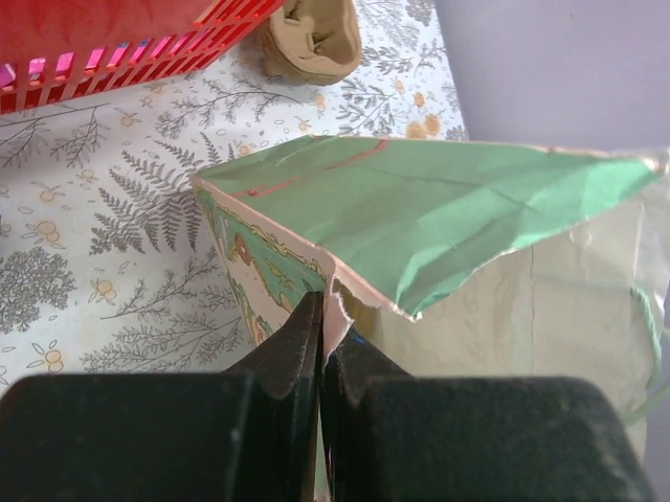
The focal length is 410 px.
The surface at (149,45) vs the surface at (421,274): how much deeper into the scene is the first?
A) 3.0 inches B) 6.2 inches C) 4.3 inches D) 2.1 inches
B) 6.2 inches
Find the depth of the surface at (74,350).
A) 12.2 inches B) 18.0 inches C) 8.2 inches
A) 12.2 inches
Please report the distance between the lens and the surface at (67,98).
A) 24.1 inches B) 12.0 inches
B) 12.0 inches
Estimate the distance between the camera and the surface at (434,83).
A) 10.9 inches B) 47.9 inches C) 22.8 inches D) 100.3 inches
C) 22.8 inches
Quick one: depth of the surface at (493,435)?
A) 0.8 inches B) 0.4 inches C) 1.2 inches D) 0.6 inches
C) 1.2 inches
What distance separates the surface at (67,98) from the surface at (149,45)?
A) 3.5 inches B) 7.6 inches
A) 3.5 inches
Depth reading at the surface at (41,387)?
A) 1.9 inches B) 2.7 inches C) 1.3 inches
C) 1.3 inches
Kindly provide the distance between the surface at (41,387) and the surface at (493,435).
A) 2.7 inches B) 1.4 inches
B) 1.4 inches
